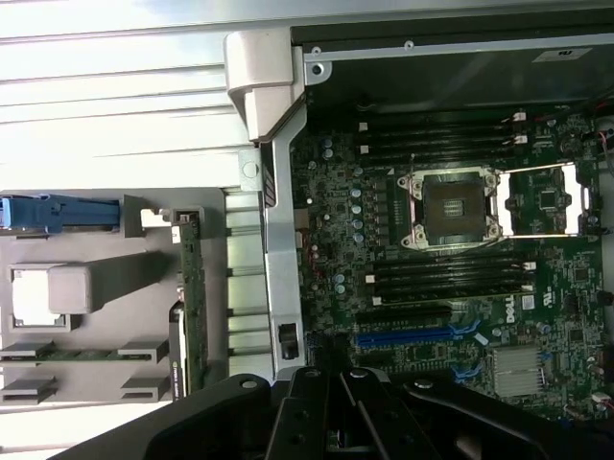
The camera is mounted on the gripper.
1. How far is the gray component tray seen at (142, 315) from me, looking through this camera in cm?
Estimated at 36.5 cm.
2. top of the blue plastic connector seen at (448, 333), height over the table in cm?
It reaches 2.5 cm.
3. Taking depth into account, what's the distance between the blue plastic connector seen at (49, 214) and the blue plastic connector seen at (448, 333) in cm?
I'd say 33.3 cm.
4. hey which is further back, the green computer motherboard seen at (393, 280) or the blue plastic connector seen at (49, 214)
The more distant is the green computer motherboard.
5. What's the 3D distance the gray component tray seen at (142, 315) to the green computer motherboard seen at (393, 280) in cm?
Around 24.3 cm, point to point.
